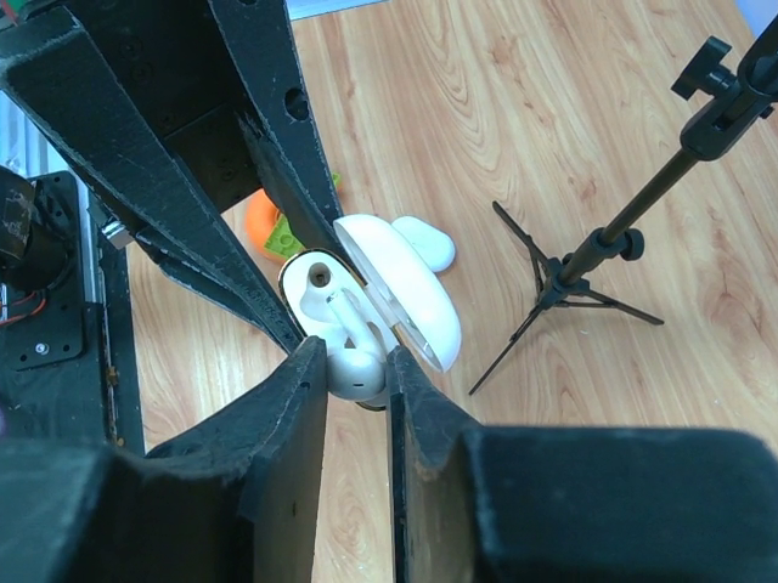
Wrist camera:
hand lined up w/ the white charging case located at x=402, y=303 to within 0.04m?
yep

Say how far the tool tip is from the white earbud located at x=355, y=369. Answer in a sentence.
From the fingertips, the distance to the white earbud located at x=355, y=369 comes to 0.010m.

